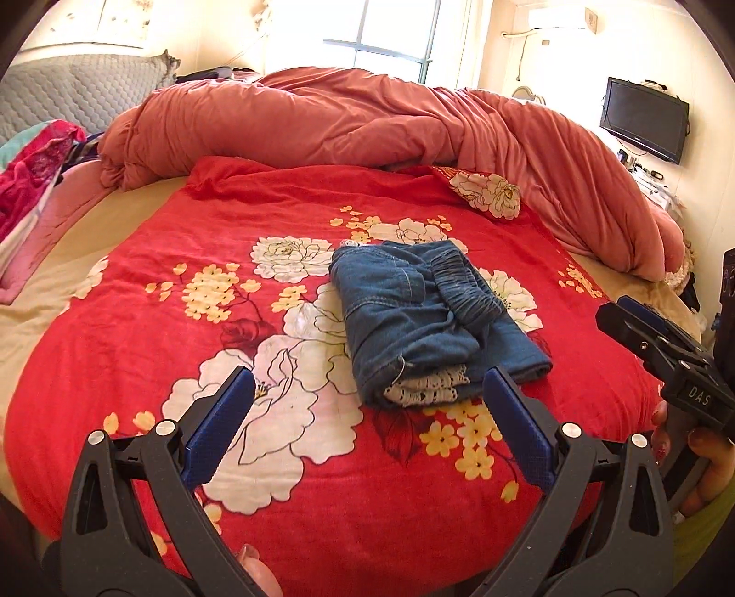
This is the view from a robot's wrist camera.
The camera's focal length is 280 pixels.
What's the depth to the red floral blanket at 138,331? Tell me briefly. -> The camera is separated from the red floral blanket at 138,331 by 204 millimeters.
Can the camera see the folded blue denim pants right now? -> Yes
